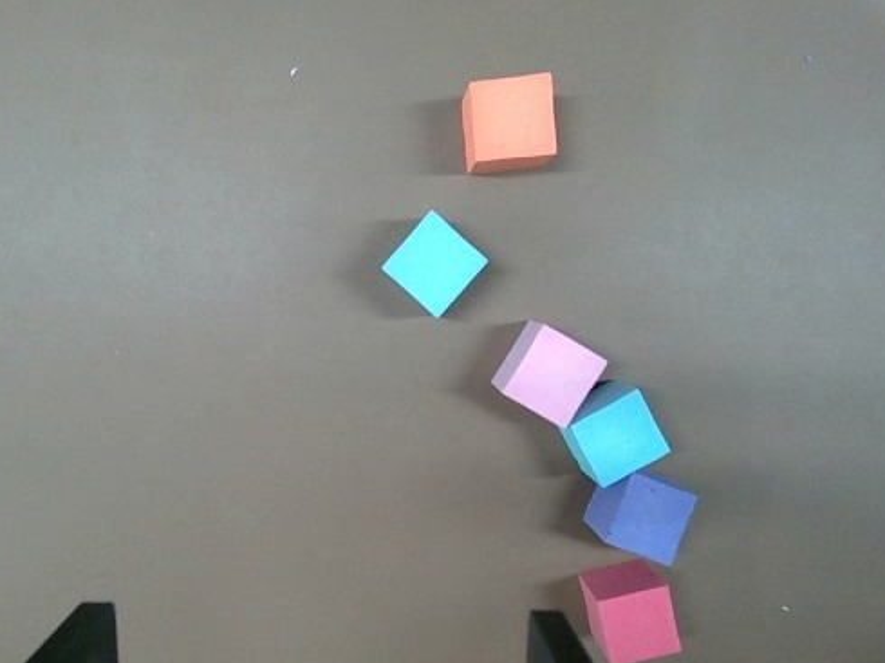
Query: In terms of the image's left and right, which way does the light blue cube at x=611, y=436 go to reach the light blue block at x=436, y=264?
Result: left
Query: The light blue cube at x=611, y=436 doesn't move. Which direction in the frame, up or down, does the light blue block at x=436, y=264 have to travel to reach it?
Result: down
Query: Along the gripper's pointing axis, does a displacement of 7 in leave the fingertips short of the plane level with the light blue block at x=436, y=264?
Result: Yes.
